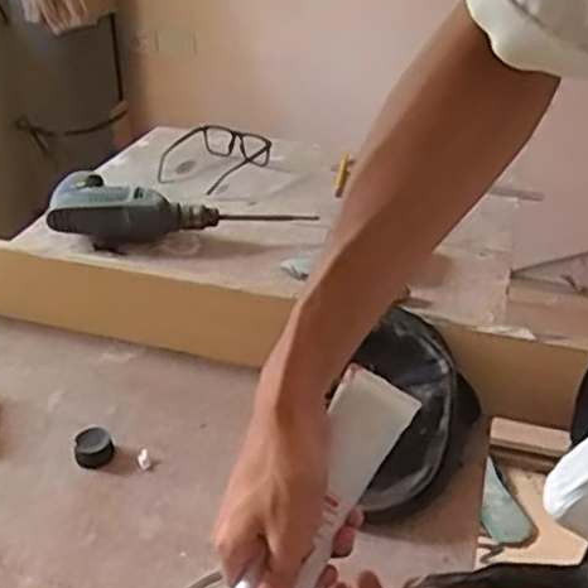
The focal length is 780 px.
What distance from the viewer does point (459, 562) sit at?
22.69 inches

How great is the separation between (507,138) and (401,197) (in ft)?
0.230

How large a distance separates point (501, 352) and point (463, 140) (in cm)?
29.0

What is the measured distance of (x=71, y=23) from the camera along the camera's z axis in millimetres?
1922

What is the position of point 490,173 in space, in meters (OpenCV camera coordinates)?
(0.112, -0.070, 0.452)

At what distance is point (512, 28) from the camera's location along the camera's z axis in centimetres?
37.3

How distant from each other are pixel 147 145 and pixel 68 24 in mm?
963

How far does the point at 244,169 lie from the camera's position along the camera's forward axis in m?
1.093

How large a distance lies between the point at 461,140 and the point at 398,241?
6.5 cm

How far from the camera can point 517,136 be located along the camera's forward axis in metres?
0.445

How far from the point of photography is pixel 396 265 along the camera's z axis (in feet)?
1.481

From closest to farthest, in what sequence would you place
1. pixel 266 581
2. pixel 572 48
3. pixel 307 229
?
1. pixel 572 48
2. pixel 266 581
3. pixel 307 229

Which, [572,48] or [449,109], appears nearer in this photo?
[572,48]

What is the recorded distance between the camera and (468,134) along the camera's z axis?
0.426m

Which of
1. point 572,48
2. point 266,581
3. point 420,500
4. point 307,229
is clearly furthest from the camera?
point 307,229

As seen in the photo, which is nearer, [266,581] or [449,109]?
[449,109]

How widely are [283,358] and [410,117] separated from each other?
15.0 cm

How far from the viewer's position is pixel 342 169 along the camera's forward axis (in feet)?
3.612

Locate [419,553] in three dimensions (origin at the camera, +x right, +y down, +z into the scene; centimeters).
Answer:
(8.8, 18.3, 58.4)

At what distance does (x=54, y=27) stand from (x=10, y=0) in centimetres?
20.0

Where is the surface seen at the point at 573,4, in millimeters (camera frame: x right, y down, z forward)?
(128, -133, 356)

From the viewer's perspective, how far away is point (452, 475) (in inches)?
24.65
